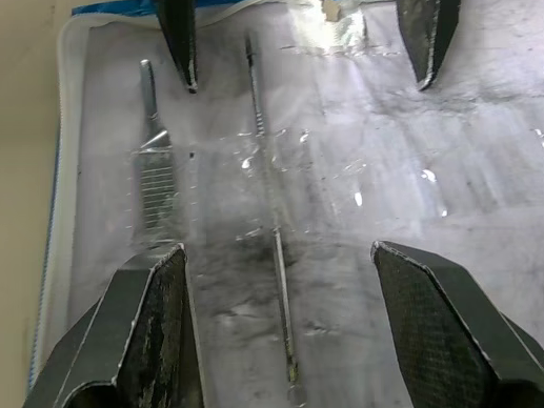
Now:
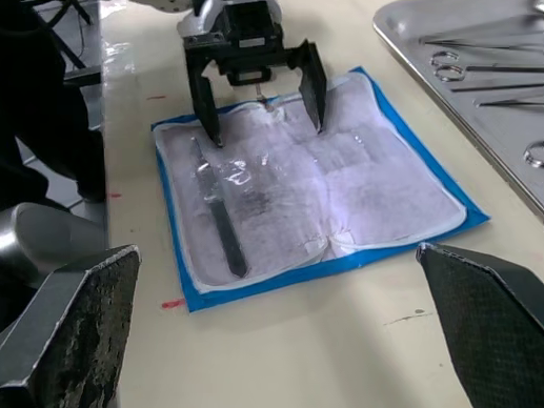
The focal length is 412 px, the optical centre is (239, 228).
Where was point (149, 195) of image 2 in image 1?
[18, 198]
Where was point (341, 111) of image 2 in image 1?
[493, 43]
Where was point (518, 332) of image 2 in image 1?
on the gripper
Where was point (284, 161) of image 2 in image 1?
[348, 159]
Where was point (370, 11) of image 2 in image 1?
out of view
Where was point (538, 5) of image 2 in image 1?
out of view
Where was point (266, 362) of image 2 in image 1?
out of view
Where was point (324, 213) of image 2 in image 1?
hidden
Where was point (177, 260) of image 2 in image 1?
out of view
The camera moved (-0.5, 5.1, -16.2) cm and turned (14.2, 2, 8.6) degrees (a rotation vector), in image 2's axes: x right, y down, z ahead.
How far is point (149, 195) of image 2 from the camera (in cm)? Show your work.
In image 1: (18, 198)
Lens distortion: small
With the camera's turn undone = (18, 198) rotated by (-14.2, -2, -8.6) degrees = (-1, 337)
Parallax in x = -1 - 149 = -150 px
Pixels from centre = -1 - 239 = -240 px
Depth = (focal length × move right - pixels from centre × move ahead) / parallax = (412 × (-0.5) - (-240) × (-16.2)) / (-150) = (-206 - 3888) / (-150) = -4094 / (-150) = 27.3 cm
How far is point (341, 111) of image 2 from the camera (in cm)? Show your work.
In image 1: (493, 43)
Lens distortion: too large to triangulate
Depth ≈ 31.0 cm
